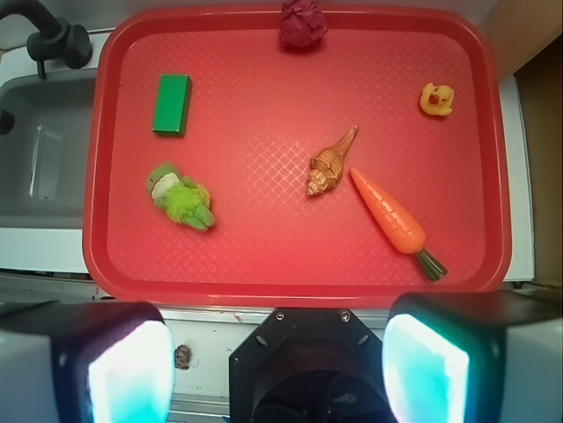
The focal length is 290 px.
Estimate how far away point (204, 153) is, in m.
0.286
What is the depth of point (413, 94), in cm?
28.5
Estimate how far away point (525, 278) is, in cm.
26.5
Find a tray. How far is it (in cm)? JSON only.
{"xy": [291, 273], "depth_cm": 27.1}
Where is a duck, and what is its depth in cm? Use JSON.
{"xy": [435, 100], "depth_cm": 27.5}
